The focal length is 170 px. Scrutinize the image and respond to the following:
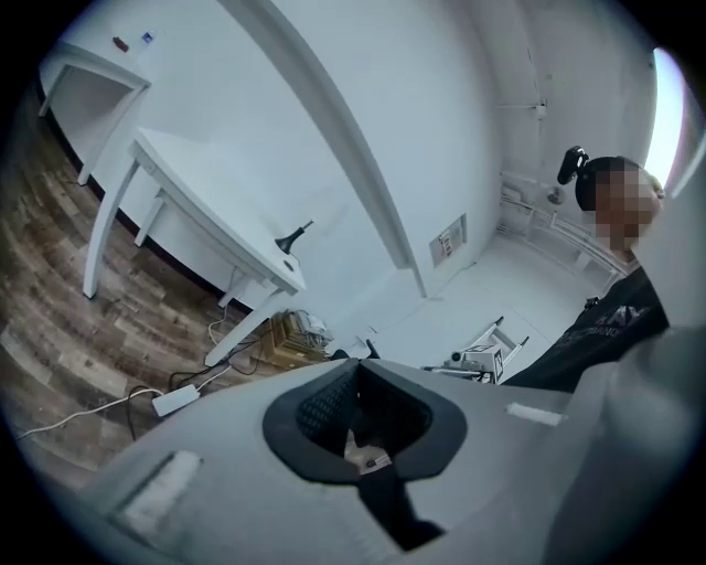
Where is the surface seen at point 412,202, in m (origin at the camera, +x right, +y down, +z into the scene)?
(0.421, -0.565, 1.145)

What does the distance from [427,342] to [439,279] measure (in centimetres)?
77.1

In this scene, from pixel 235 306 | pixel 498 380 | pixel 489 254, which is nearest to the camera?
pixel 498 380

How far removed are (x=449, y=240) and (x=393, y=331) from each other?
1.27 metres

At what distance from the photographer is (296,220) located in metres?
1.03

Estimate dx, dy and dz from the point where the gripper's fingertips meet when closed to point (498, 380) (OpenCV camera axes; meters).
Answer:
(0.236, 0.122, 0.097)

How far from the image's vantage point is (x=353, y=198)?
1103 mm

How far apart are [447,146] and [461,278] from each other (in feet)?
5.26

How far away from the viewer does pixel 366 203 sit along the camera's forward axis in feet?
3.81

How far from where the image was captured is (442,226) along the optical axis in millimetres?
1439

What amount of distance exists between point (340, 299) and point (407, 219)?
93.6cm

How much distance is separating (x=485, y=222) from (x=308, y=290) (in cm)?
224.4

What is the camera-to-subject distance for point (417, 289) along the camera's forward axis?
1.96 meters

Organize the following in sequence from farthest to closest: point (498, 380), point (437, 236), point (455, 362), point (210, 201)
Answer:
1. point (437, 236)
2. point (210, 201)
3. point (455, 362)
4. point (498, 380)

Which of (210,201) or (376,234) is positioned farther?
(376,234)

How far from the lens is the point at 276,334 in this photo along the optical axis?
1.21 metres

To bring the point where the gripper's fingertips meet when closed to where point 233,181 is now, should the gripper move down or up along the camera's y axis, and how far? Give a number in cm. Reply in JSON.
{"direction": "up", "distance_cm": 56.7}

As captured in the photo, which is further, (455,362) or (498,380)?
(455,362)

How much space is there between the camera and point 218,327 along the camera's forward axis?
0.92m

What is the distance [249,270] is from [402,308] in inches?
69.88

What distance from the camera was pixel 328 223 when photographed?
0.70 meters

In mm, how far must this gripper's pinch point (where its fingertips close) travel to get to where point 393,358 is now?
2013

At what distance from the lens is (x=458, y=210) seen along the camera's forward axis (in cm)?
140.7

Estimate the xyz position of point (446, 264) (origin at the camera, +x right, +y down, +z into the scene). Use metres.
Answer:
(1.059, -0.163, 1.805)

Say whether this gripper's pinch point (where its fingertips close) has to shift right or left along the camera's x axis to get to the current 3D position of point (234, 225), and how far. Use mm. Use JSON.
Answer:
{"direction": "left", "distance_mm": 385}

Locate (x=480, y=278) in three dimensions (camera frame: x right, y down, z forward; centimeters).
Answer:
(162.3, 0.5, 187.4)

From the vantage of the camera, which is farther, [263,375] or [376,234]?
[376,234]
